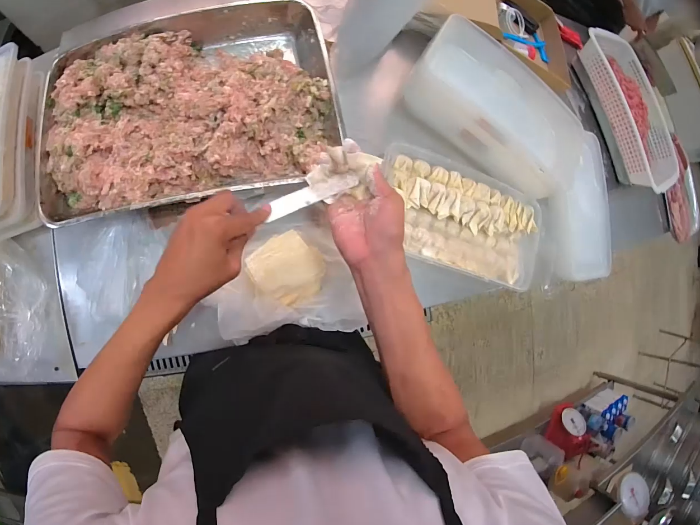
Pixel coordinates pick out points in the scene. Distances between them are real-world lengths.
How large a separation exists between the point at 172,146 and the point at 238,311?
24.9cm

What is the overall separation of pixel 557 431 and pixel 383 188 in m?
1.82

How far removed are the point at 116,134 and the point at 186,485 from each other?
1.511 feet

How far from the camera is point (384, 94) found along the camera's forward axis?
0.59 m

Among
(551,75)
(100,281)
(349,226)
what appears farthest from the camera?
(551,75)

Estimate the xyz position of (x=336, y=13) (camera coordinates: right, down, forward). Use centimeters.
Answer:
(-0.3, -45.1, 50.5)

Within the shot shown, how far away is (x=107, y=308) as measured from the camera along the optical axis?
43.6 centimetres

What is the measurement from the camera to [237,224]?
1.033 ft

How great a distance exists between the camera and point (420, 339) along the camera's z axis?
35.7 cm

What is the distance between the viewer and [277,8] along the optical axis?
445 mm

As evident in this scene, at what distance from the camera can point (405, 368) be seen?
36.2cm

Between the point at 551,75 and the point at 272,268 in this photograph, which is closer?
the point at 272,268

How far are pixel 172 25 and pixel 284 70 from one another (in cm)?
22.5

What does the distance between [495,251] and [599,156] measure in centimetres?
40.5

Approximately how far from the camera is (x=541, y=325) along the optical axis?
1794mm

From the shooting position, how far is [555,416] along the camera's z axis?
4.820 feet

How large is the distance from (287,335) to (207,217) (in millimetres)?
221

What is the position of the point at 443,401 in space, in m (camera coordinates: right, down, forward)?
(0.111, 0.155, 0.359)

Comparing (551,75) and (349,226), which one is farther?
(551,75)

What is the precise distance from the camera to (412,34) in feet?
1.90

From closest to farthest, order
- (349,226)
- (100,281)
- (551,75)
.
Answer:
(349,226), (100,281), (551,75)

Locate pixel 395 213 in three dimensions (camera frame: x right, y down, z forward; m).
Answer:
(0.047, -0.049, 0.346)

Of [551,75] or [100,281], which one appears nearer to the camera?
[100,281]
